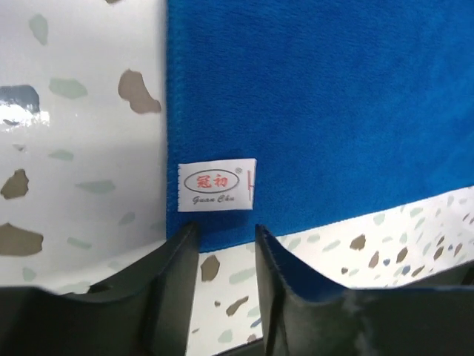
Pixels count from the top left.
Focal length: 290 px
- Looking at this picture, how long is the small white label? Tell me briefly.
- Around 1.6 inches long.
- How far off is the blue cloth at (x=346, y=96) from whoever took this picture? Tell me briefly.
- Estimated at 6.1 inches.
